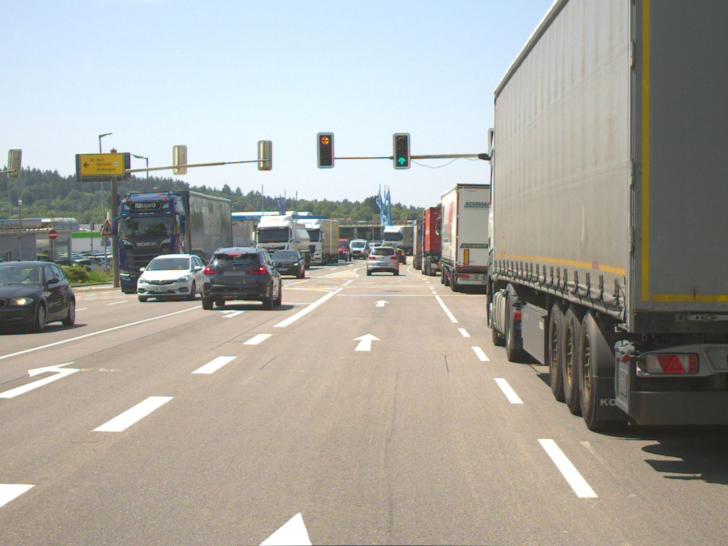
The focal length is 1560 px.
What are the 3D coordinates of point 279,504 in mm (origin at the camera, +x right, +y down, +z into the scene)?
(-514, 1399, 9475)

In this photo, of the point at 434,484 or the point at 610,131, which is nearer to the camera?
the point at 434,484

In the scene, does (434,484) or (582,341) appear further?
(582,341)

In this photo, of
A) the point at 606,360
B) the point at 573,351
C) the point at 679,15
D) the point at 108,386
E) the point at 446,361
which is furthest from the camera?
the point at 446,361

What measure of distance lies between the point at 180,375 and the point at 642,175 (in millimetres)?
9473

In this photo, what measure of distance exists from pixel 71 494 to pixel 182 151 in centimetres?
6249

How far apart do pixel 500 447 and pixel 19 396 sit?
5.74m

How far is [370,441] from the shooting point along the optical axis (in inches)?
497

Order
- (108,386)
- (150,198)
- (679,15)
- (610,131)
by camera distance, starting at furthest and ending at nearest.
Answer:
(150,198) → (108,386) → (610,131) → (679,15)

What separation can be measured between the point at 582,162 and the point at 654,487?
15.6 feet

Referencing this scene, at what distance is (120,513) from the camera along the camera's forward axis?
909cm

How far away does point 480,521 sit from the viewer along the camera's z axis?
9.06 metres

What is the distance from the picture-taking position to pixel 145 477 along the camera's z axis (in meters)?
10.5

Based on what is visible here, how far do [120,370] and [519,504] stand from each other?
34.0ft

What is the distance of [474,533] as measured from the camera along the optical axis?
857 cm

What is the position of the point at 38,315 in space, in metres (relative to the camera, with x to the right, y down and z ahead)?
(-6.38, 0.82, 30.55)

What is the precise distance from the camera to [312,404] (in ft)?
51.2

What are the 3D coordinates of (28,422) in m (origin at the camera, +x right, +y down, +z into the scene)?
(-2.91, 1.29, 13.53)

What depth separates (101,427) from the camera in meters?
13.4

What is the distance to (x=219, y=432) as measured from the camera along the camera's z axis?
1304 cm

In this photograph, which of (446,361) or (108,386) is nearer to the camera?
(108,386)

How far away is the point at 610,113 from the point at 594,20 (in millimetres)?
1538

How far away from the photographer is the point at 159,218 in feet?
211
